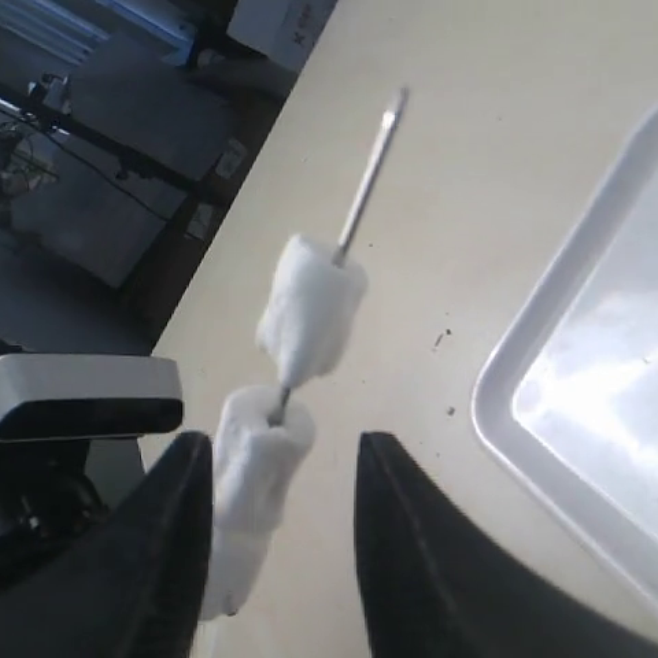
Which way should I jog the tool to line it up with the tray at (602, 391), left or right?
Right.
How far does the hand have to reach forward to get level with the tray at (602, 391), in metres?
0.151 metres.
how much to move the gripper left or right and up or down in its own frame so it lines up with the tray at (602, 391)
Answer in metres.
Right: 0.134 metres, down: 0.064 metres.
